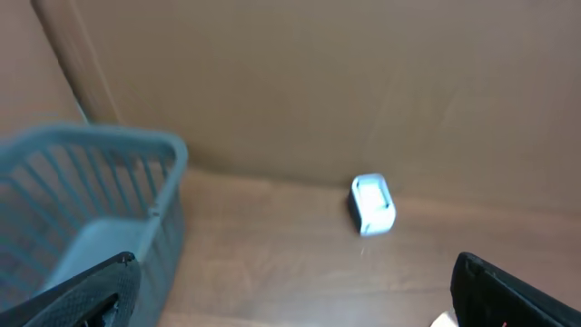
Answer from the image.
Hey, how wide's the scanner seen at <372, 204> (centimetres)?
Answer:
roughly 11.8 centimetres
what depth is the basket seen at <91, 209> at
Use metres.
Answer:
roughly 0.667 metres
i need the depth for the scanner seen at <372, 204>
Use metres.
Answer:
roughly 0.724 metres
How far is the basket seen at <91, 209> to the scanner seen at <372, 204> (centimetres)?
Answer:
roughly 65.8 centimetres
